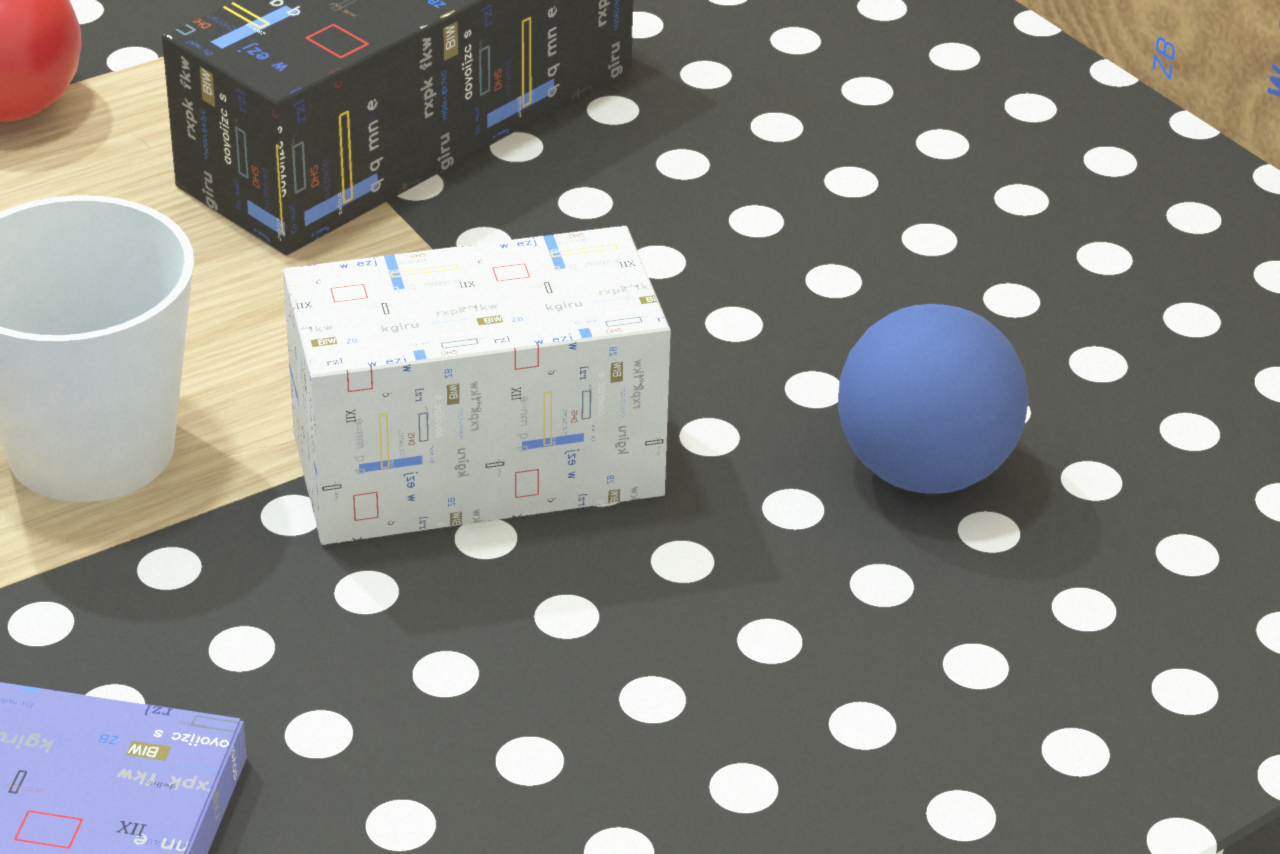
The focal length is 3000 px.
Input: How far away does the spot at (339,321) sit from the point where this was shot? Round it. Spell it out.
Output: one hundred one centimetres
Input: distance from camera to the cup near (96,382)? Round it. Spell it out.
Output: one hundred one centimetres
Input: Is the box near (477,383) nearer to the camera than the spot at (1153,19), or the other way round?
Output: the box near (477,383)
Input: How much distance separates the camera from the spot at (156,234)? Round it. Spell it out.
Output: one hundred five centimetres
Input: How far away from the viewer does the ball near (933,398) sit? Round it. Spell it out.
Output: one hundred two centimetres
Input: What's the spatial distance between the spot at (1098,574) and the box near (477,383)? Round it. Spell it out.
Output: twenty-two centimetres
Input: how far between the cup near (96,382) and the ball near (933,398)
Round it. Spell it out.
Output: twenty-eight centimetres
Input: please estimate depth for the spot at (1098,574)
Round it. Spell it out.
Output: one hundred four centimetres
